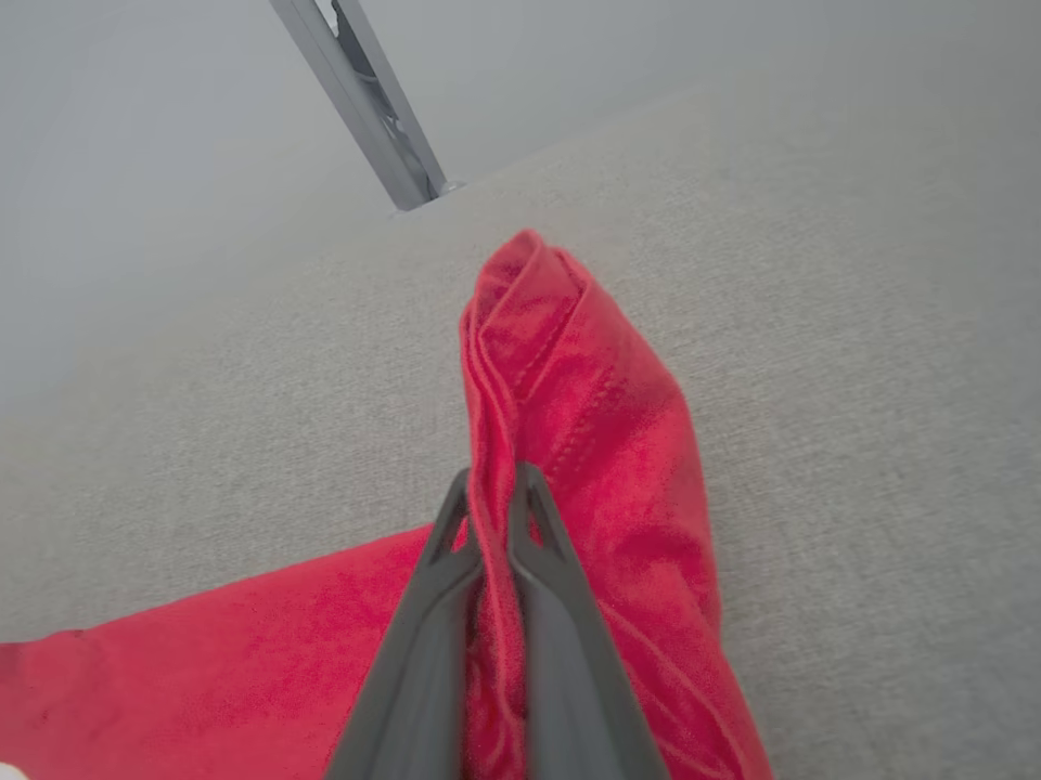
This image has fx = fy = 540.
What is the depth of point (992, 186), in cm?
19.7
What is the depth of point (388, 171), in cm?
62.2
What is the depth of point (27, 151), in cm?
56.7
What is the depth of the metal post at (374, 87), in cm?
57.1
